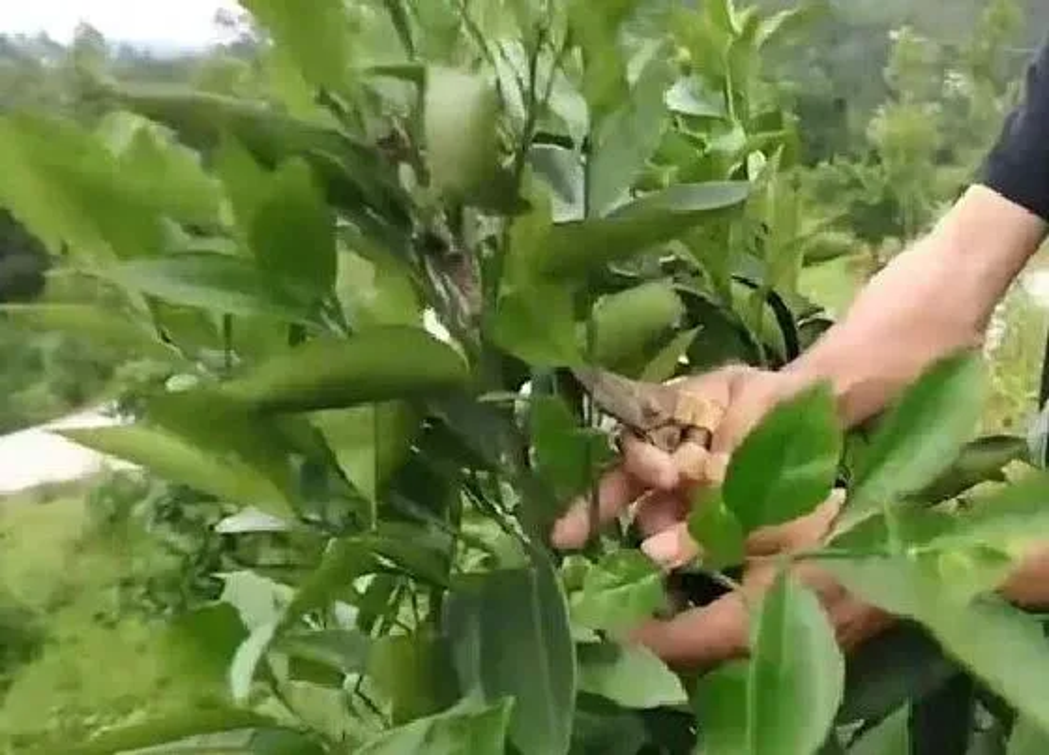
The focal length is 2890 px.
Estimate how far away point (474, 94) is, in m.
1.12
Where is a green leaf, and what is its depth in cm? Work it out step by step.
Pixel: (274, 143)
Endpoints: (113, 87), (405, 199)
Apparent size = sqrt((405 - 113)**2 + (199 - 87)**2) = 313 px
True size ~ 12.5 cm
Depth = focal length * true size / apparent size = 2890 * 12.5 / 313 = 115.4 cm
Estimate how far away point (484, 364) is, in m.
1.19
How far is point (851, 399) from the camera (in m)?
1.37
